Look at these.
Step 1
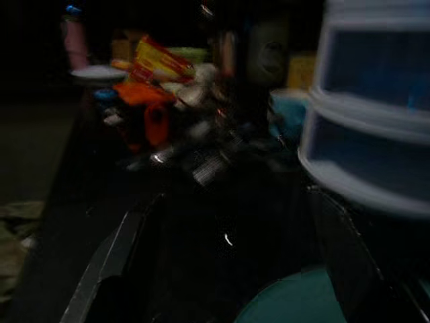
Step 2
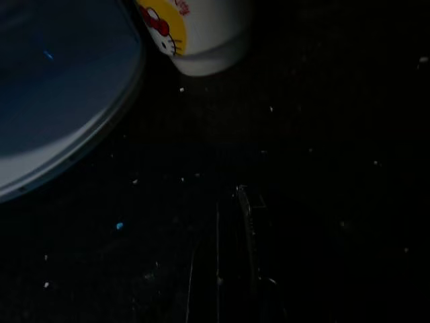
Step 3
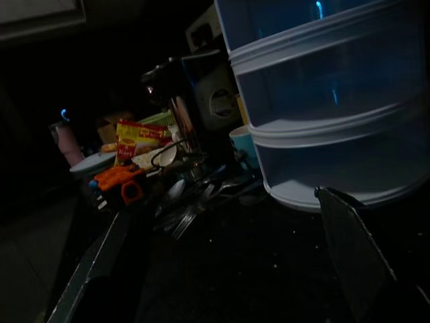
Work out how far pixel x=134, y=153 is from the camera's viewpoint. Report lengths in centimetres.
74.2 cm
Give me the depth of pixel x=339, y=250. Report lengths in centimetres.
9.1 cm
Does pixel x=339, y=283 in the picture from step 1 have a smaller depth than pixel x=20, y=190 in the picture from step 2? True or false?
True
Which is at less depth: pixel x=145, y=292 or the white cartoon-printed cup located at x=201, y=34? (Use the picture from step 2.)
Pixel x=145, y=292
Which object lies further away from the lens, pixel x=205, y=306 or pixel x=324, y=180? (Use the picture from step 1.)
Pixel x=324, y=180
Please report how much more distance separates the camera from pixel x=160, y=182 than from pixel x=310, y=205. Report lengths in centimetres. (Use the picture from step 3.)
21.4 cm
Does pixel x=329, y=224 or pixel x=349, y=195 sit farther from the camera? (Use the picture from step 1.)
Pixel x=349, y=195
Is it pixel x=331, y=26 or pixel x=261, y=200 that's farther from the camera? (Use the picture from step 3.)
Pixel x=261, y=200
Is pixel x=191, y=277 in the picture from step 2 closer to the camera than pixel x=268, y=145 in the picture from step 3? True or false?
True
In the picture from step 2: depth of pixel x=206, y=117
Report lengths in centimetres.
17.8 cm
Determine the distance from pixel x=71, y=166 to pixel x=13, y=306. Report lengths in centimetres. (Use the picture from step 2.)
9.2 cm
